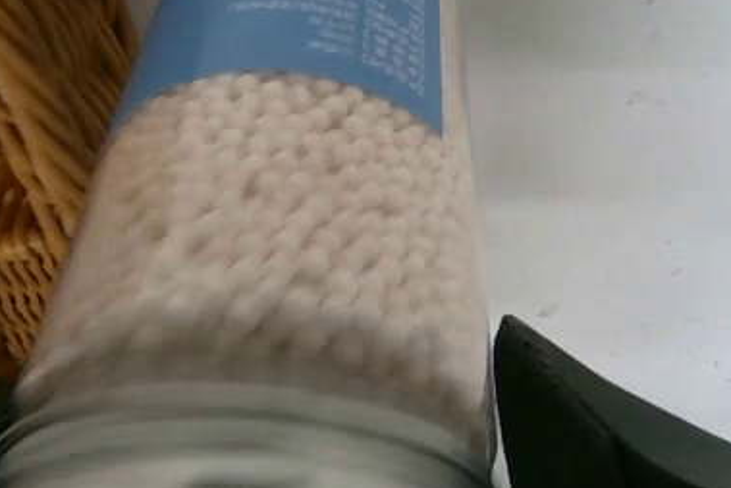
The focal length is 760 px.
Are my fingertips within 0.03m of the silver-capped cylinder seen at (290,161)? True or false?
False.
